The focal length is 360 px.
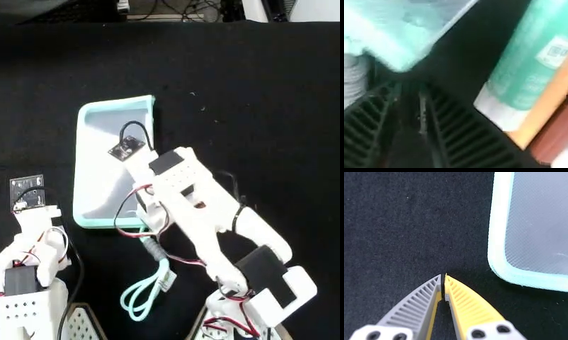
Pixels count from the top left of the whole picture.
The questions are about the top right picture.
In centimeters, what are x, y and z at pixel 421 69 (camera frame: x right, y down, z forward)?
(-1.4, -0.6, 14.2)

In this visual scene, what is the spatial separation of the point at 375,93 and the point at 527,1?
2.39 inches

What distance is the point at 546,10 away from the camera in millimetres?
105

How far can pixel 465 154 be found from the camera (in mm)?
97

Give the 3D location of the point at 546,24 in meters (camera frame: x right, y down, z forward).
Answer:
(0.027, -0.018, 0.106)

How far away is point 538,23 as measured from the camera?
0.108m

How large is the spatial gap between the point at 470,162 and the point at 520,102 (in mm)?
38

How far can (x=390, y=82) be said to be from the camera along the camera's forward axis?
0.128m

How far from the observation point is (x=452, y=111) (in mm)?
114

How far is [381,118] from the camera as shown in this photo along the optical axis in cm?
11.1

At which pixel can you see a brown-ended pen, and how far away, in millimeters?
[566,131], 140 millimeters

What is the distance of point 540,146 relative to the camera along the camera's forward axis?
147 millimetres

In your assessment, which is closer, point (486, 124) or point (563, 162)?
point (486, 124)

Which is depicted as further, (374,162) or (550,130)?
(550,130)

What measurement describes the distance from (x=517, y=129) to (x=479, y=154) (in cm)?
4.1

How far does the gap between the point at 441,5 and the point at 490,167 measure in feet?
0.187

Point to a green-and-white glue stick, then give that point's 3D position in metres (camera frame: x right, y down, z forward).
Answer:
[543, 40], at (0.027, -0.013, 0.109)

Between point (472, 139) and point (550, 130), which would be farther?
point (550, 130)

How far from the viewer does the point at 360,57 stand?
13.3 centimetres
